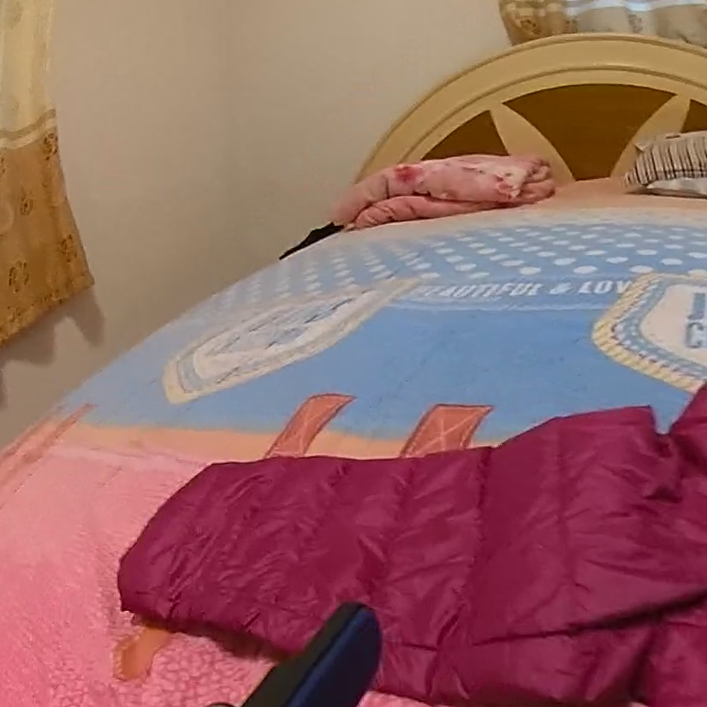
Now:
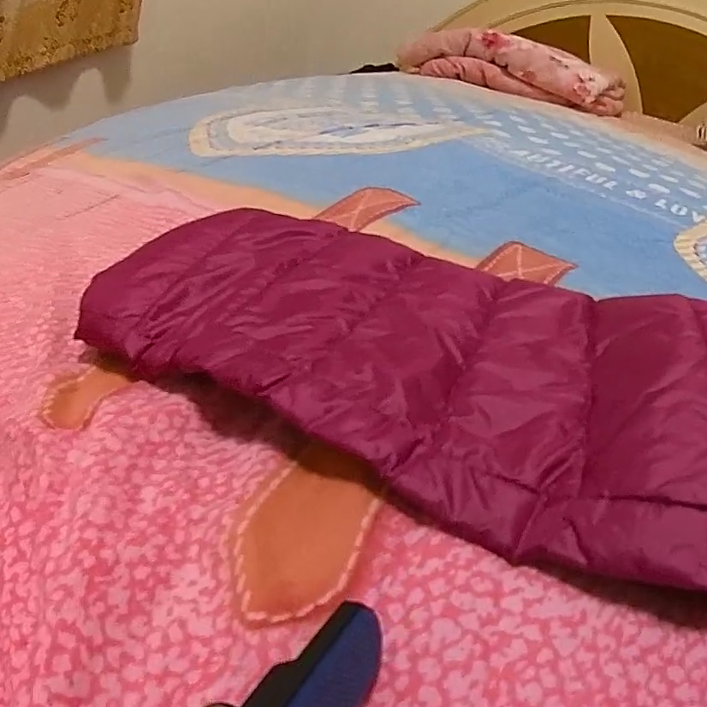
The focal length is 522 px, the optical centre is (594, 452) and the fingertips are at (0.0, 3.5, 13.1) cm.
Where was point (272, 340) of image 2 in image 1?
[247, 585]
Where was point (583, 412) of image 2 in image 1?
[472, 569]
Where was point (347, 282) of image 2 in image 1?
[293, 515]
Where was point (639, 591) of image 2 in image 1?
[525, 705]
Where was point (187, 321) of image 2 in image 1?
[193, 582]
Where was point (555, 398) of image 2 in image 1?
[452, 563]
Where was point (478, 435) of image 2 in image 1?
[394, 615]
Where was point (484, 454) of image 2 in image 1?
[399, 630]
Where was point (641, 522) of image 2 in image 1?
[504, 657]
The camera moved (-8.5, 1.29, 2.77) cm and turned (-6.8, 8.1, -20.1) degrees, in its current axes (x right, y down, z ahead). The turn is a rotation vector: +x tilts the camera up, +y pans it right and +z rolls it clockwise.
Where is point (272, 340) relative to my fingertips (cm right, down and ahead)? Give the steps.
In image 1: (247, 585)
Lens distortion: too large to triangulate
Depth ≈ 14.3 cm
Right of the camera ≈ -10.4 cm
Down from the camera ≈ -3.7 cm
Offset = (right, down, depth) - fingertips = (-10.4, -3.7, 14.3) - (0.0, 3.5, 13.1) = (-10.4, -7.2, 1.2) cm
Between the fingers? no
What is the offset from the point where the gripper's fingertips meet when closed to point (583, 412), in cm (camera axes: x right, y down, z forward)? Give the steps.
In image 1: (472, 569)
Lens distortion: small
Without the rotation = (472, 569) rotated by (6.8, -8.1, 20.1) degrees = (371, 447)
Shift in x = 371 - 583 = -212 px
Pixels from centre = 371 - 594 = -223 px
Depth = (focal length · move right - pixels from centre · move ahead) / shift = (522 · (-8.5) - (-223) · 2.77) / (-212) = (-4437 - (-617.71)) / (-212) = -3819.29 / (-212) = 18.0 cm
Right of the camera = (x - centre x) · depth / focal length = (583 - 594) · 18.0 / 522 = -0.4 cm
Down from the camera = (y - centre y) · depth / focal length = (412 - 452) · 18.0 / 522 = -1.4 cm
Offset = (right, down, depth) - fingertips = (-0.4, -1.4, 18.0) - (0.0, 3.5, 13.1) = (-0.4, -4.9, 4.9) cm
Between the fingers? no
